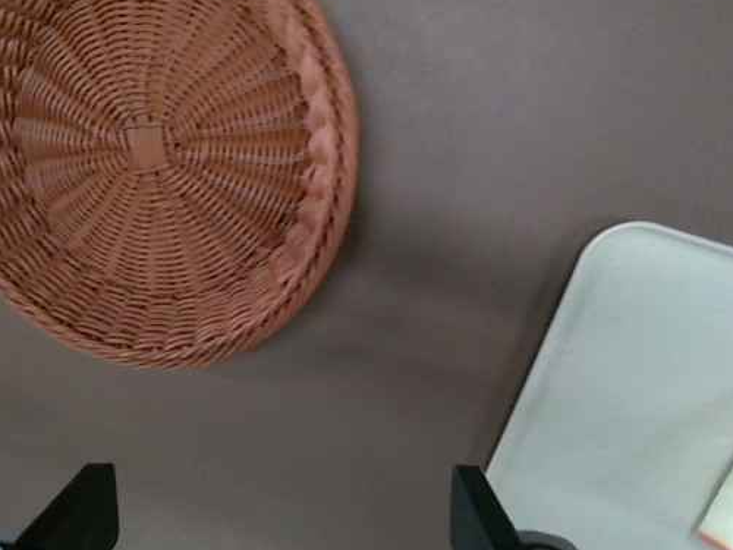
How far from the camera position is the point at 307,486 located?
1.494 feet

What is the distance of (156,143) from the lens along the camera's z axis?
0.387 metres

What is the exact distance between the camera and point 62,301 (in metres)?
0.397

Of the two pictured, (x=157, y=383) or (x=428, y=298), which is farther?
(x=157, y=383)

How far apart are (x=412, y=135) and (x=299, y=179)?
7.9 cm

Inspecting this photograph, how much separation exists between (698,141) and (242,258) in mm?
300

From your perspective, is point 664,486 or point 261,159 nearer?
point 261,159

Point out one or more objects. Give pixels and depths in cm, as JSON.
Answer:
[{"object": "tray", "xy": [650, 385], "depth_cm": 39.9}]

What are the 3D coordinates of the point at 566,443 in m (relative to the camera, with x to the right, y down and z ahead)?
(0.144, 0.122, 0.417)

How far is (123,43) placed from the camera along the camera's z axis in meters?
0.373

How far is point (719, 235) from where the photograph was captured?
37.1 cm

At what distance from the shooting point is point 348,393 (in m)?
0.430

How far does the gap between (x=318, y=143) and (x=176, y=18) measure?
4.98 inches

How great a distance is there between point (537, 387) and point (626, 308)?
8.0 centimetres

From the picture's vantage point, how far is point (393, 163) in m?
0.383

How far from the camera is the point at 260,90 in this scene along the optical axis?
36.9 cm

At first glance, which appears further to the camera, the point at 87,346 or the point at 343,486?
the point at 343,486

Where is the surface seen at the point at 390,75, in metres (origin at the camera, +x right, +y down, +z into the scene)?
(0.015, -0.128, 0.369)
